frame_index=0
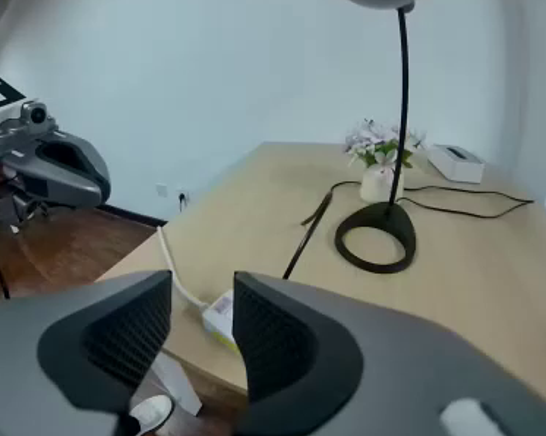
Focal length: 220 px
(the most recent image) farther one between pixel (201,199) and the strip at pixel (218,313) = Pixel (201,199).
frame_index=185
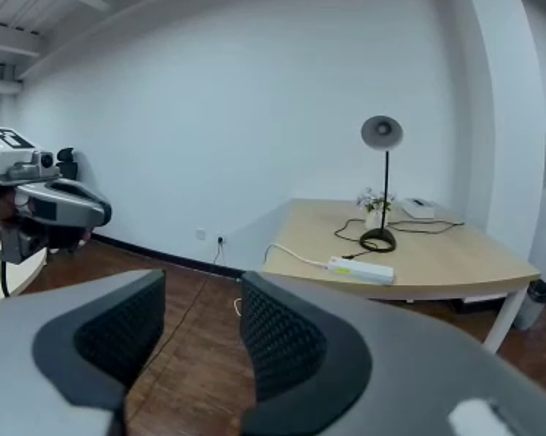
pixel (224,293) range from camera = 176.9 cm.
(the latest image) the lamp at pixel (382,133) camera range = 77.0 cm.
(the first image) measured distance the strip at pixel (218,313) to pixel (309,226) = 27.0 cm.
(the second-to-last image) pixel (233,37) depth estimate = 78.5 cm.
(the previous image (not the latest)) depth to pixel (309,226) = 46.8 cm.
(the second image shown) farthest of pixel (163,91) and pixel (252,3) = Pixel (163,91).
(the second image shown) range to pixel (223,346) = 129.8 cm.
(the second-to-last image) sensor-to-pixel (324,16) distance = 69.3 cm.
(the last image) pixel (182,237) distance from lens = 192.9 cm.
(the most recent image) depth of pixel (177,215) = 185.9 cm.
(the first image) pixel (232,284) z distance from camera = 33.1 cm.
